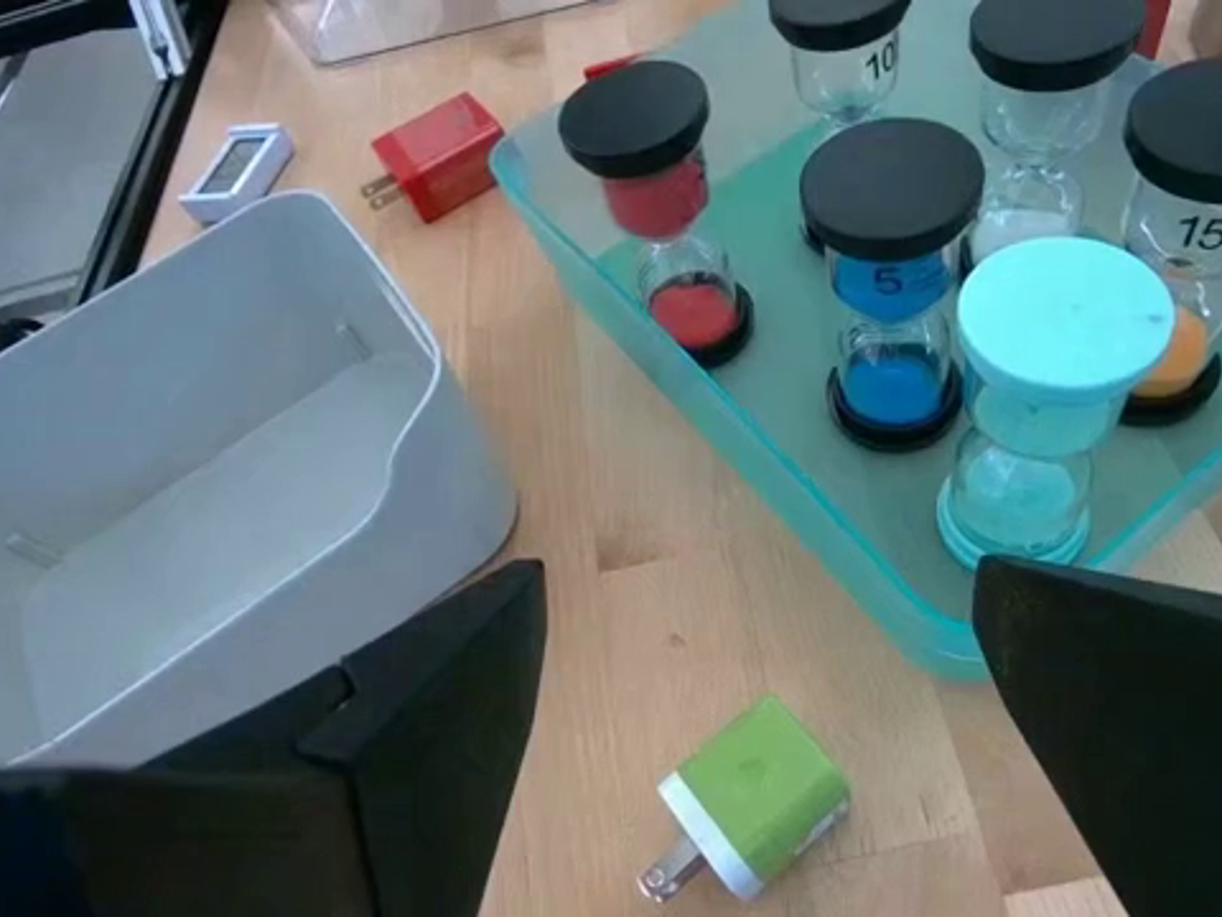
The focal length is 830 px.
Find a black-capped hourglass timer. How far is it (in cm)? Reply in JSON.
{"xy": [632, 118], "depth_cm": 24.3}
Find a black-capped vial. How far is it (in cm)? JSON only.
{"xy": [892, 177], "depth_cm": 21.0}
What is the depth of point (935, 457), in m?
0.28
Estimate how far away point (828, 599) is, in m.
0.26
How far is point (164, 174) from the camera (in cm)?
49.2
